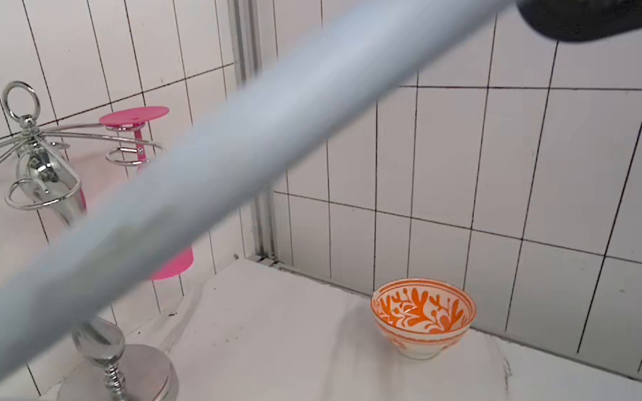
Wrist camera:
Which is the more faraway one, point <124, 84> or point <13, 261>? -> Point <124, 84>.
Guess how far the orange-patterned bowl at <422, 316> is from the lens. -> 622mm.
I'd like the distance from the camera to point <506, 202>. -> 648mm.
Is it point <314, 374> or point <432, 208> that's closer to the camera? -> Point <314, 374>.
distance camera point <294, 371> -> 552mm.
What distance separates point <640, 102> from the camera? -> 556mm.
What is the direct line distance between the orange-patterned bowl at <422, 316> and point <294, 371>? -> 174mm.
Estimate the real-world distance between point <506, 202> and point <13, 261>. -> 590mm.
